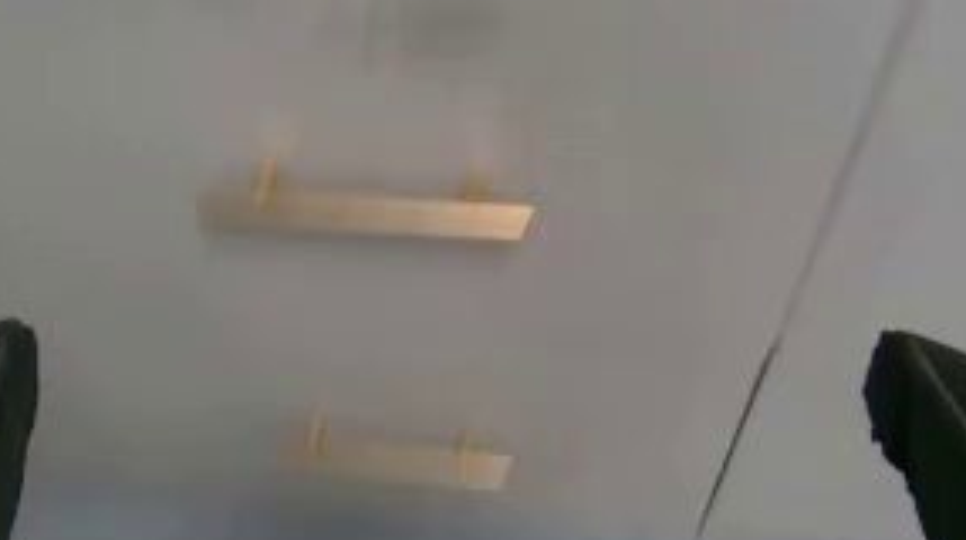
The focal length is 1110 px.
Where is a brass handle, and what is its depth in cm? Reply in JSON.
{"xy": [268, 207], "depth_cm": 54.9}
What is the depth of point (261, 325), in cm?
64.9
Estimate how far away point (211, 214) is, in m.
0.566
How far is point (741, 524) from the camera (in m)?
0.801
